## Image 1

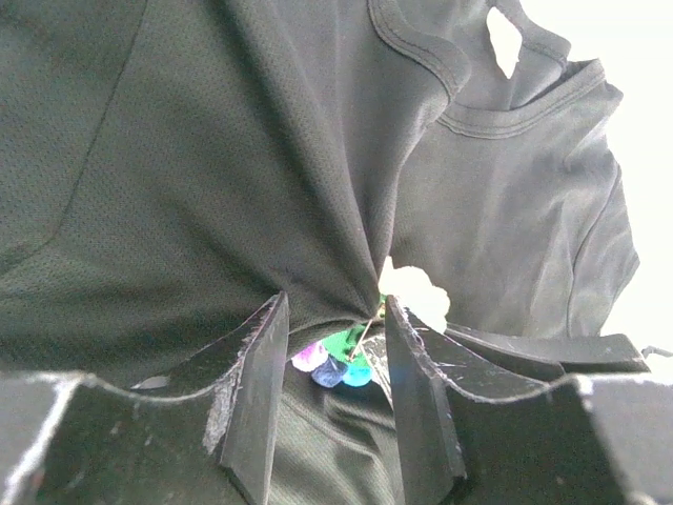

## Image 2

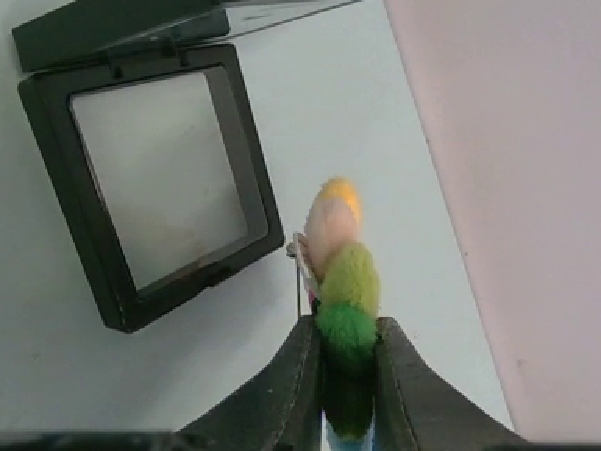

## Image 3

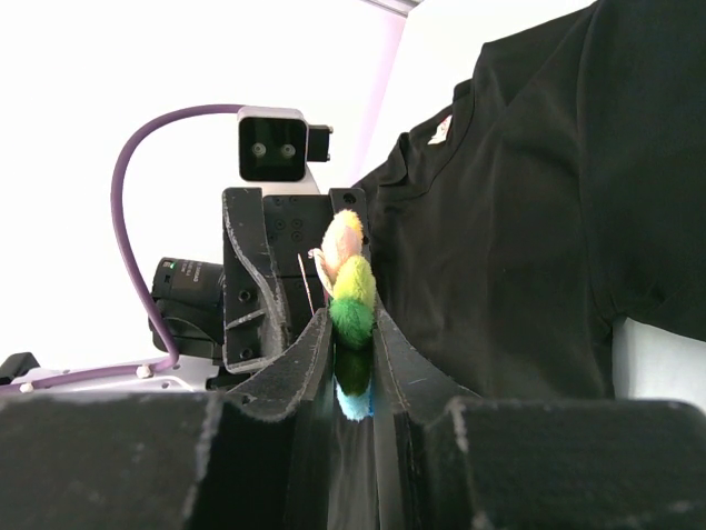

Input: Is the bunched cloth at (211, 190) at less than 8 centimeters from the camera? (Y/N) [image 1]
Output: N
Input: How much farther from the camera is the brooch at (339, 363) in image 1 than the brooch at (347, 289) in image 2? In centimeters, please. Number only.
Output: 5.3
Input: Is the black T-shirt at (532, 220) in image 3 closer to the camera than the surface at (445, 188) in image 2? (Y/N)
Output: Y
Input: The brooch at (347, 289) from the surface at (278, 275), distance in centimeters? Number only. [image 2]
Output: 9.3
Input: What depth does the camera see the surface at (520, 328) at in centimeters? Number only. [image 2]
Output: 38.1
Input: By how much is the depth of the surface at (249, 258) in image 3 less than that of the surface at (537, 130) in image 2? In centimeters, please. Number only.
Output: 8.3
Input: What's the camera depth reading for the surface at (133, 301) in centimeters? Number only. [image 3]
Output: 70.7
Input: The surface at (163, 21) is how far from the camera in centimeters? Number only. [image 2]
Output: 11.9
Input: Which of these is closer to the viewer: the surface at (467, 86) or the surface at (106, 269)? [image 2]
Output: surface at (106, 269)
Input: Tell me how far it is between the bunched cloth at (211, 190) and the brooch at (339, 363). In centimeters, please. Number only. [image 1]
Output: 9.2
